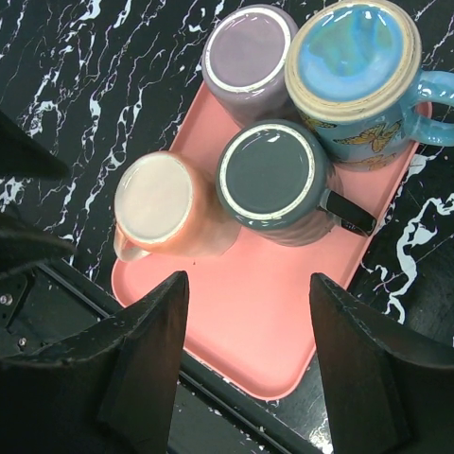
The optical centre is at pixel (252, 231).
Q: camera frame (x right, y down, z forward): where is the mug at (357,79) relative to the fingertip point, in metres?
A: [0.064, -0.110, 0.071]
